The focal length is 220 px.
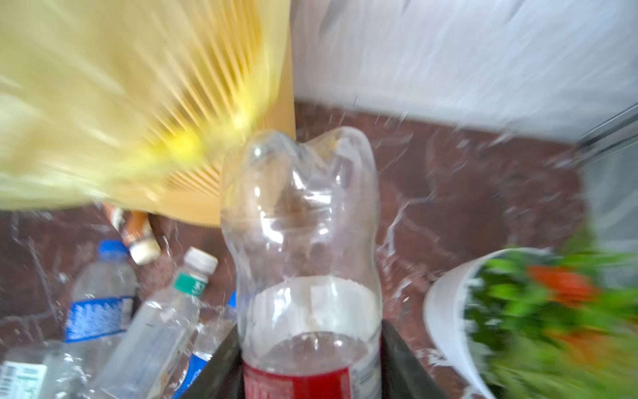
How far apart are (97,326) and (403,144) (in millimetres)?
474

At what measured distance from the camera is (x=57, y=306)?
1.041 feet

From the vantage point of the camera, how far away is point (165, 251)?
0.34 m

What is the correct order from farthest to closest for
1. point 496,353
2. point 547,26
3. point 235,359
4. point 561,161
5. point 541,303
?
point 561,161
point 547,26
point 496,353
point 541,303
point 235,359

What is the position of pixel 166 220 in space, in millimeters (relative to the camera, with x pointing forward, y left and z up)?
(350, 223, -28)

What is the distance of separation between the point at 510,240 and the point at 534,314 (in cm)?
19.7

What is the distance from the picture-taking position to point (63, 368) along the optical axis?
0.25m

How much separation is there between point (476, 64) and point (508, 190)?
0.596ft

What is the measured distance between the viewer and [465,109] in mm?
392

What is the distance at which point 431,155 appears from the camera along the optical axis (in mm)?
364

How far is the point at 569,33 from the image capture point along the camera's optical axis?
0.894ft

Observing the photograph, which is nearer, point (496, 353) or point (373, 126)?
point (496, 353)

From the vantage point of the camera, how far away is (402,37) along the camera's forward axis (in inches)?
12.60

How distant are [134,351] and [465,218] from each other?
1.461ft

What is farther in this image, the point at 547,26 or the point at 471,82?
the point at 471,82

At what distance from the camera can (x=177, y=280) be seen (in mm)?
280

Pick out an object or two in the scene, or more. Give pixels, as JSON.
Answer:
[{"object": "red label", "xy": [297, 384]}]

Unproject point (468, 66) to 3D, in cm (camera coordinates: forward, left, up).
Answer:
(33.4, -23.4, 18.8)
